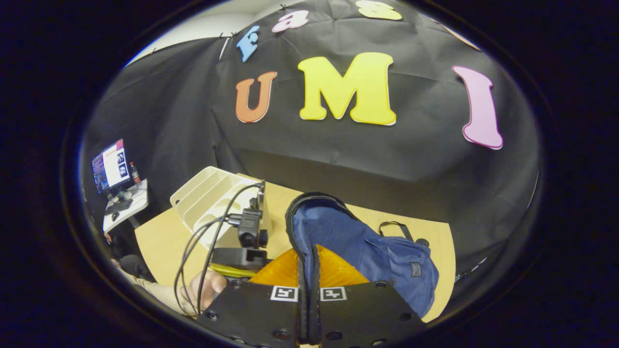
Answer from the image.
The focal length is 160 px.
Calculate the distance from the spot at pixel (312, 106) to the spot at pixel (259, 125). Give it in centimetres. 33.1
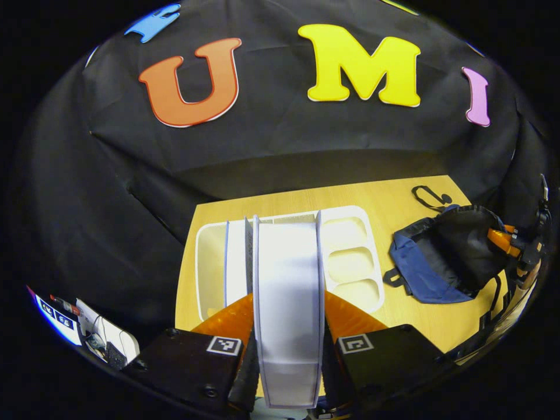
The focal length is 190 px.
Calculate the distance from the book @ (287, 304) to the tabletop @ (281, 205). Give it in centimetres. 53.5
